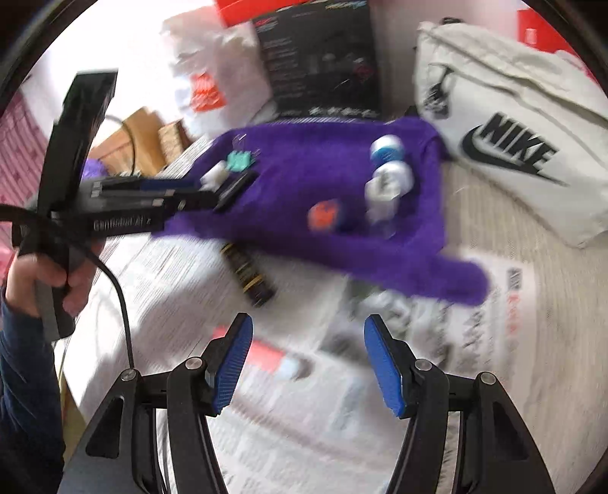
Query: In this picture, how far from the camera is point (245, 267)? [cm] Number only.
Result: 20.9
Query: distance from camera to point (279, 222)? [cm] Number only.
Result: 24.0
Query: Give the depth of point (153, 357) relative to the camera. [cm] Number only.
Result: 17.7
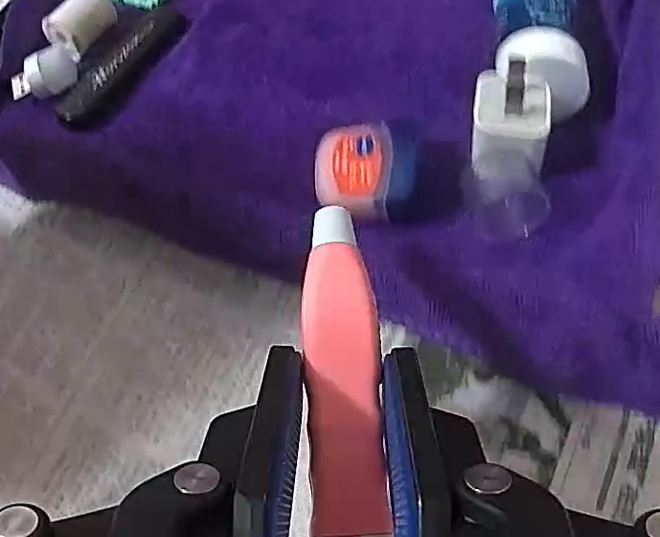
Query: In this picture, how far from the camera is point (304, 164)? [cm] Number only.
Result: 22.5
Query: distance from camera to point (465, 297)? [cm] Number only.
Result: 16.1
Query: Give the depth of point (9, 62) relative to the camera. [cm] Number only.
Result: 27.1
